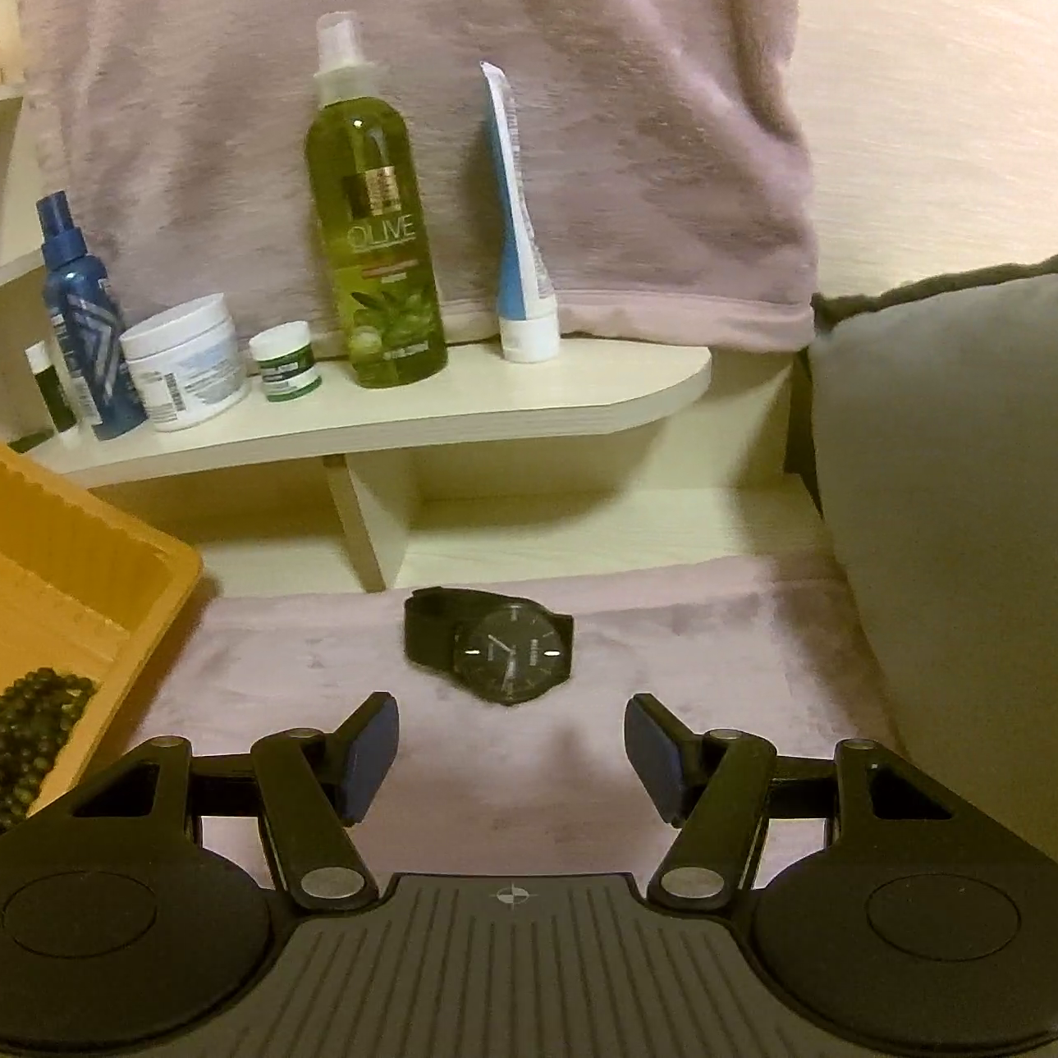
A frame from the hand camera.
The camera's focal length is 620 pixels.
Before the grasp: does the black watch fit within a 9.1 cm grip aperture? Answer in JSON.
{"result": true}
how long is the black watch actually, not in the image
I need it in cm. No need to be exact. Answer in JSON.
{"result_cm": 7}
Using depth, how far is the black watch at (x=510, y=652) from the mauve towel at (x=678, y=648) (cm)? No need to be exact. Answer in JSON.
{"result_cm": 7}
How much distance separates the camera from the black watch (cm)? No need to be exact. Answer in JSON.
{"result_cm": 23}
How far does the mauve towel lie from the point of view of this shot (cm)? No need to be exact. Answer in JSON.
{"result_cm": 25}
